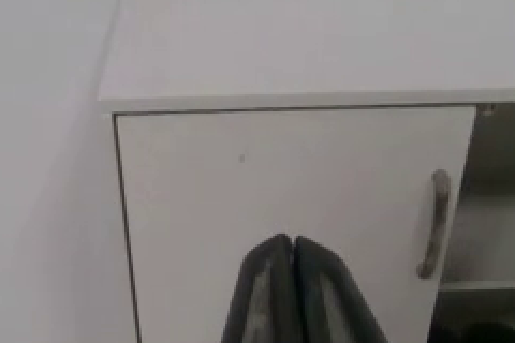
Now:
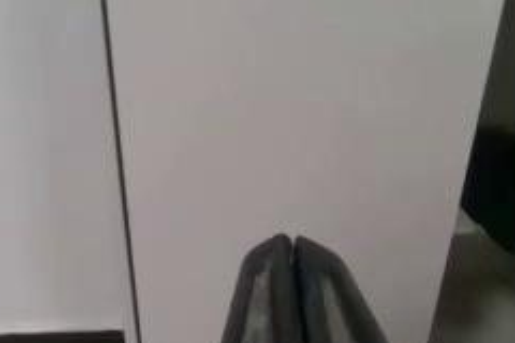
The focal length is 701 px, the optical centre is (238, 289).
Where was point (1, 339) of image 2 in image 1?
out of view
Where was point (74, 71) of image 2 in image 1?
[101, 278]
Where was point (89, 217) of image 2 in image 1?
out of view
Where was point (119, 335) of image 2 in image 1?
out of view
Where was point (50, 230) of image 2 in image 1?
out of view
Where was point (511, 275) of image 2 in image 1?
out of view
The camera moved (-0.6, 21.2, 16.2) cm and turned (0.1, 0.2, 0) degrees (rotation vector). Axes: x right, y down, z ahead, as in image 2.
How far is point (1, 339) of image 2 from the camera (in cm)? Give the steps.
In image 1: out of view, so can't triangulate
Depth ≈ 91.6 cm
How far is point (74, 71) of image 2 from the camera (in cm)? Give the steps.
In image 1: (101, 278)
Lens distortion: small
Corrected for the turn = (101, 278) rotated by (-0.1, -0.2, 0) degrees = (98, 279)
Parallax in y = 279 - 71 = 208 px
Pixels from centre = 279 - 289 = -10 px
Depth = (focal length · move down - pixels from centre · move ahead) / parallax = (701 · 21.2 - (-10) · 16.2) / 208 = (14861.2 - (-162)) / 208 = 15023.2 / 208 = 72.2 cm
